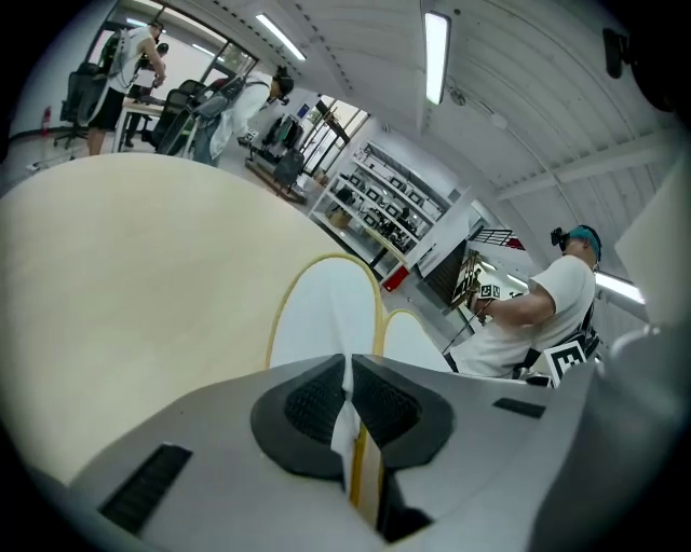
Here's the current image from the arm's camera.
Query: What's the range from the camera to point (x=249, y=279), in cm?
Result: 25.4 cm.
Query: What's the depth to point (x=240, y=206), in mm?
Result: Close to 401 mm.
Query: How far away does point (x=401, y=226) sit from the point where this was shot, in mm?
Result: I'd estimate 2758 mm.
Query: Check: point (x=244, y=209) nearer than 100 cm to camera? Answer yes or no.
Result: yes
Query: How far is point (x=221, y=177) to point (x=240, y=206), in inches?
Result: Around 8.1 in, point to point.
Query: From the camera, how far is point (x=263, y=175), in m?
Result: It's about 3.415 m away.
